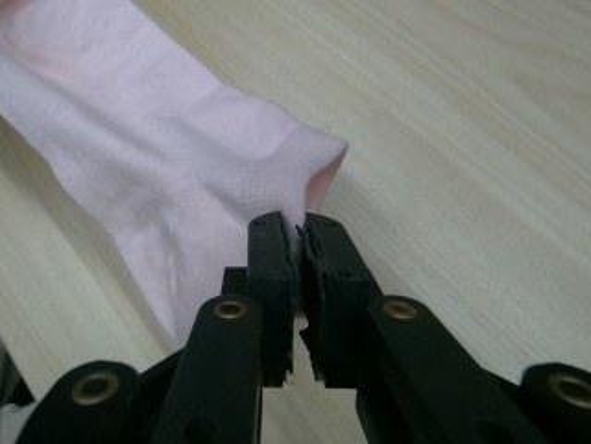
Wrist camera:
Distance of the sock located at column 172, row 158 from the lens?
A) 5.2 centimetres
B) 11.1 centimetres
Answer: B)
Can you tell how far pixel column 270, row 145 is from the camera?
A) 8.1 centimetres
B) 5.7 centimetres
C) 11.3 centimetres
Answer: C)
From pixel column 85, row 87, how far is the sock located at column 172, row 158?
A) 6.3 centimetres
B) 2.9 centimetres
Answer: A)
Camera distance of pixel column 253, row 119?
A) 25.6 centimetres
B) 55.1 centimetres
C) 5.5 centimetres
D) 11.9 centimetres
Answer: D)
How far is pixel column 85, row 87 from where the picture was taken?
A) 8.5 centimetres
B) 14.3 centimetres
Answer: B)
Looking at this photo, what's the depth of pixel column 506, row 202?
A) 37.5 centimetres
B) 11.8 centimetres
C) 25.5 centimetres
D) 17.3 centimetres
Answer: D)
